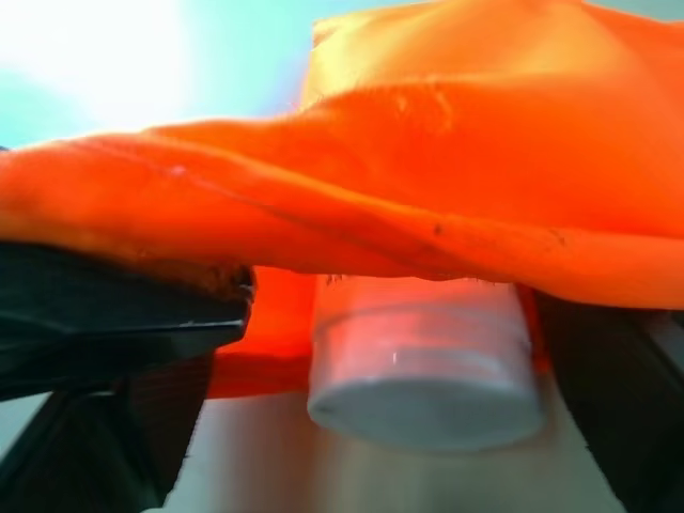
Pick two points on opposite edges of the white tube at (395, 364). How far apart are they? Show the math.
Actual span ≈ 4.3 cm
Edge pixels: (312, 363), (534, 367)
Span in pixels = sqrt((534 - 312)^2 + (367 - 363)^2) = 222 px
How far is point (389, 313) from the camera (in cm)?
7.9
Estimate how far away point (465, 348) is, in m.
0.074
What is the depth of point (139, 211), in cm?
5.2
